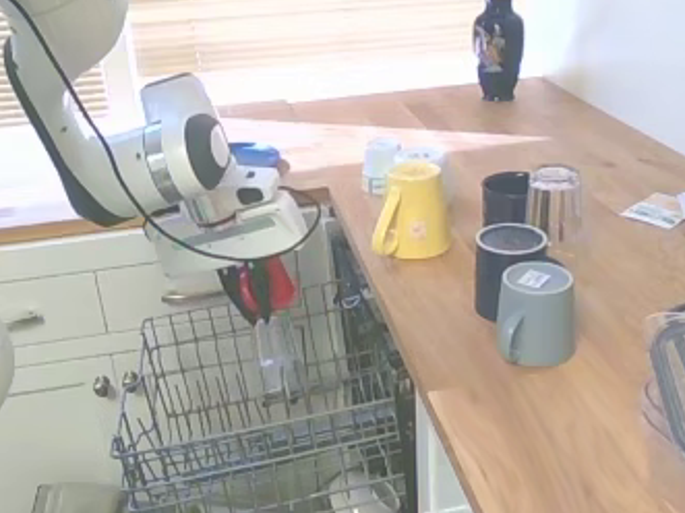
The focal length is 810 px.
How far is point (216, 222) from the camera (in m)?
1.02
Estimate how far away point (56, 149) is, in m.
0.85
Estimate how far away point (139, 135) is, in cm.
89.5
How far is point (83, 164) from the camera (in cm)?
87.6
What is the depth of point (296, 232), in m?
1.03
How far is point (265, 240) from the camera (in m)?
1.04
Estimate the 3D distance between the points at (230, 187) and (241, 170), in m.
0.04
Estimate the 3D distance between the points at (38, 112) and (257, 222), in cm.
31.7
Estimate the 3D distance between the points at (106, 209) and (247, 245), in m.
0.20
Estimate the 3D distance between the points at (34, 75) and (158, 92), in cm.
19.2
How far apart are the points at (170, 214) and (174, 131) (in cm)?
19.7
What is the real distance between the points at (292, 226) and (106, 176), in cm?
24.4
